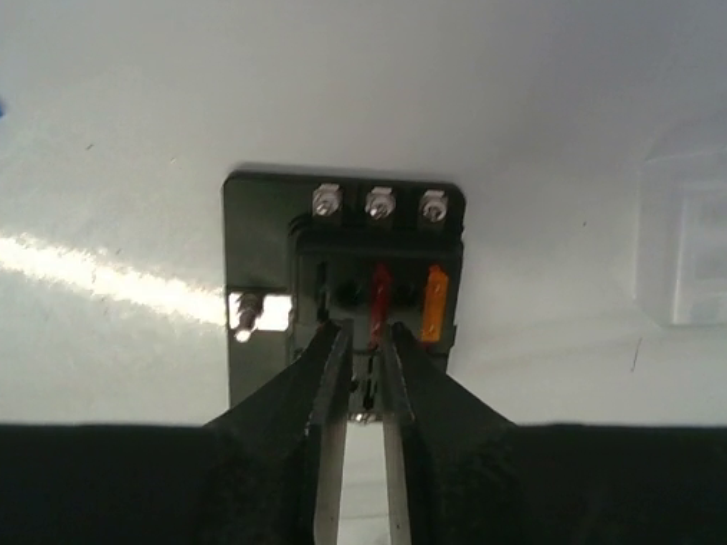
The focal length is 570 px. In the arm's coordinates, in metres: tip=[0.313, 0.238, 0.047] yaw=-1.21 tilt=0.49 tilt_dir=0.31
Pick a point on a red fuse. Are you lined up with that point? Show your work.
Red fuse: at (380, 294)
Spot straight below the gripper: (354, 315)
Offset right in the picture ≈ 0.007 m
Offset up in the picture ≈ 0.007 m
Picture right, in the arm's axes = (cos(yaw), sin(yaw)) = (cos(-1.21), sin(-1.21)) = (0.353, -0.936)
Picture up, in the arm's axes = (-sin(yaw), cos(yaw)) = (0.936, 0.353)
Move = offset right × picture right + offset up × picture up = 0.007 × (0.353, -0.936) + 0.007 × (0.936, 0.353) = (0.009, -0.004) m
New position = tip + move = (0.313, 0.238) + (0.009, -0.004) = (0.322, 0.234) m
Distance to move = √(0.009² + (-0.004)²) = 0.010 m
Lined up (within 0.02 m)? 0.010 < 0.02, so yes
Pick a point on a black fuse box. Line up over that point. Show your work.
Black fuse box: at (264, 241)
Spot straight below the gripper: (354, 315)
Offset right in the picture ≈ -0.026 m
Offset up in the picture ≈ 0.016 m
Picture right, in the arm's axes = (cos(yaw), sin(yaw)) = (cos(-1.21), sin(-1.21)) = (0.353, -0.936)
Picture up, in the arm's axes = (-sin(yaw), cos(yaw)) = (0.936, 0.353)
Move = offset right × picture right + offset up × picture up = -0.026 × (0.353, -0.936) + 0.016 × (0.936, 0.353) = (0.006, 0.030) m
New position = tip + move = (0.313, 0.238) + (0.006, 0.030) = (0.319, 0.268) m
Distance to move = √(0.006² + 0.030²) = 0.031 m
Already lined up (within 0.02 m)? 0.031 ≥ 0.02, so no
